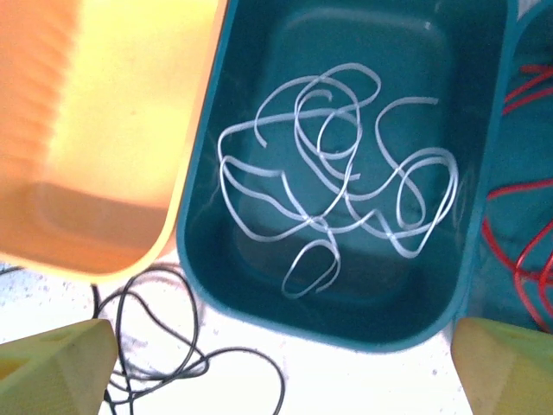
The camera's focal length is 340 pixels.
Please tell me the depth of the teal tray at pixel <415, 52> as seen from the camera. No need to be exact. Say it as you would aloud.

Twenty-five centimetres

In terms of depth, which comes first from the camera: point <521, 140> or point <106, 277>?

Point <106, 277>

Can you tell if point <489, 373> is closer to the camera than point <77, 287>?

Yes

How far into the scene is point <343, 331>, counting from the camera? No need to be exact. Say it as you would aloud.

Nineteen centimetres

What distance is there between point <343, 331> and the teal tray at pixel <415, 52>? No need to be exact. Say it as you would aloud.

Twenty-one centimetres

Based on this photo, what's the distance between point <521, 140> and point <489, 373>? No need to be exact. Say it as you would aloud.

Twenty-two centimetres

